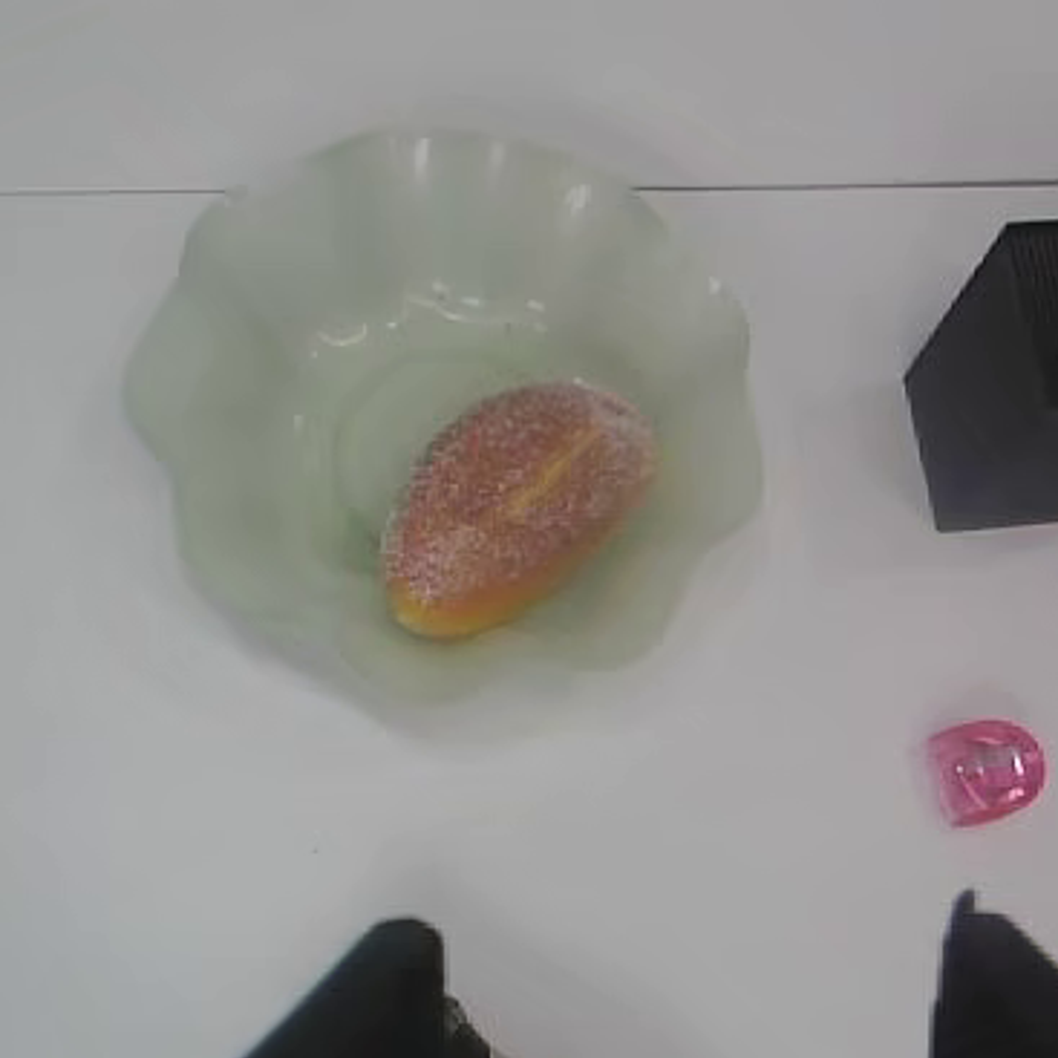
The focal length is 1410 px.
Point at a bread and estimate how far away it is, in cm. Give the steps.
Position in the image: (520, 491)
Edge pixels: (393, 610), (618, 399)
Size in the image = sqrt((618 - 393)^2 + (610 - 399)^2) = 308 px
Actual size ≈ 11.0 cm
Depth = focal length * actual size / size in the image = 1410 * 11.0 / 308 = 50.4 cm
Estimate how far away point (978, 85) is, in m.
0.637
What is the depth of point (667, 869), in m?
0.508
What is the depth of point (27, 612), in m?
0.499
